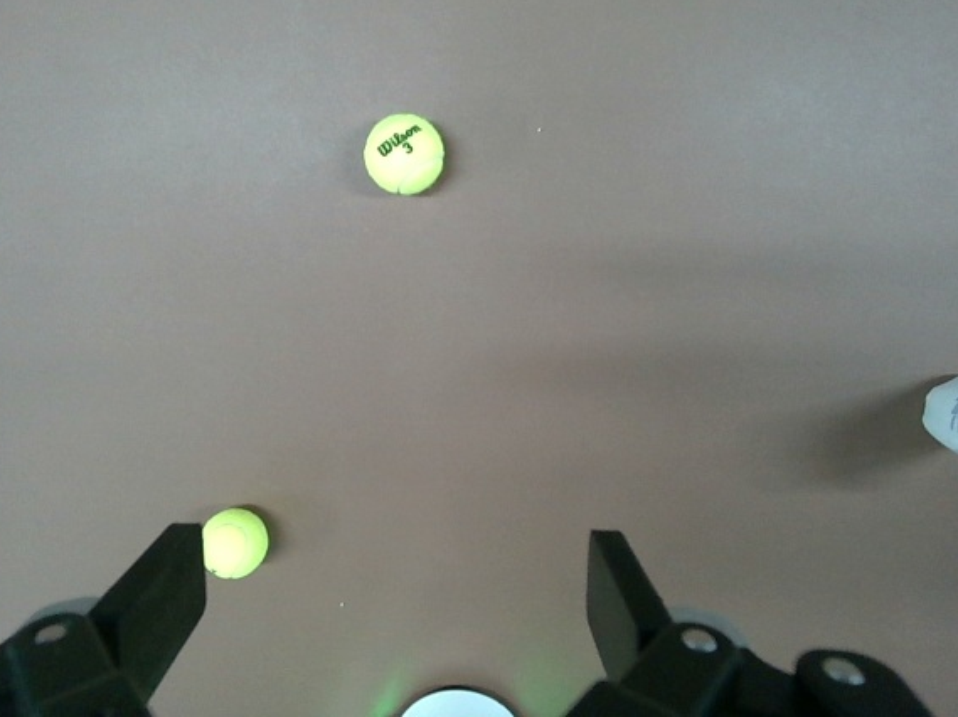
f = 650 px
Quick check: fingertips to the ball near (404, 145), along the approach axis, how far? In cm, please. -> 39.4
